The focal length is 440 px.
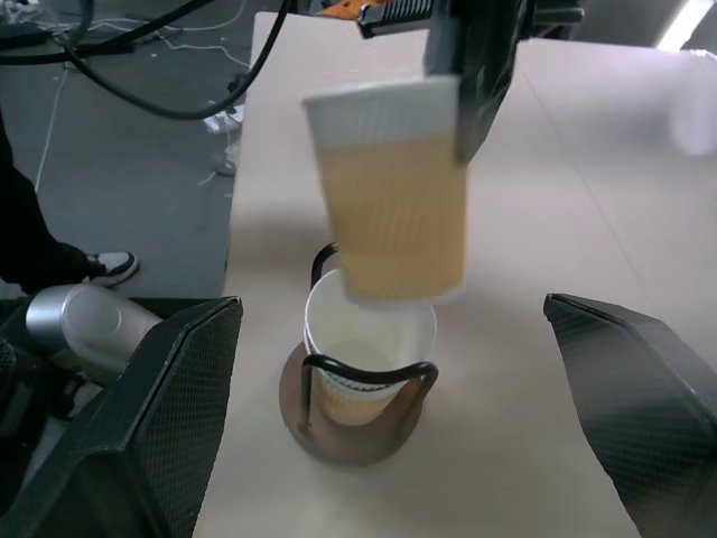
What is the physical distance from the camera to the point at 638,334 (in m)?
0.073

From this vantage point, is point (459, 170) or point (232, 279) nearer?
point (459, 170)

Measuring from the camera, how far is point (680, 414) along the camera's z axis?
0.062 m

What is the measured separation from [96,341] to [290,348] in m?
0.218

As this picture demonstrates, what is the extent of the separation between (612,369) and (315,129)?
0.434ft

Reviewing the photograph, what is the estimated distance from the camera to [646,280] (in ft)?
1.397

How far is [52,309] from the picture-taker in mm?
418

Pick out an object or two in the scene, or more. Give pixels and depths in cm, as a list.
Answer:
- holder [355,419]: 29.7 cm
- held cup [390,196]: 17.8 cm

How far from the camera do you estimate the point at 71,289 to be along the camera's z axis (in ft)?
1.445

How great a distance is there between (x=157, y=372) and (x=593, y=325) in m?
0.078

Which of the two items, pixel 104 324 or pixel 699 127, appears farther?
pixel 699 127

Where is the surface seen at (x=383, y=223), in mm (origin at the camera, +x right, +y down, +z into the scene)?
(12, -19, 184)

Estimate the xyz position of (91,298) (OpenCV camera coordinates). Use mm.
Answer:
(-265, 29, 442)

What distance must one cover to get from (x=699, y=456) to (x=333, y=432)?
0.871 feet

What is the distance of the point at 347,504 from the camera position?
11.13 inches

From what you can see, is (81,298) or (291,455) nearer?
(291,455)

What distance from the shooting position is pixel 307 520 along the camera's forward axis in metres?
0.275

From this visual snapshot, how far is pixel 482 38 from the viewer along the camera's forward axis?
171 millimetres
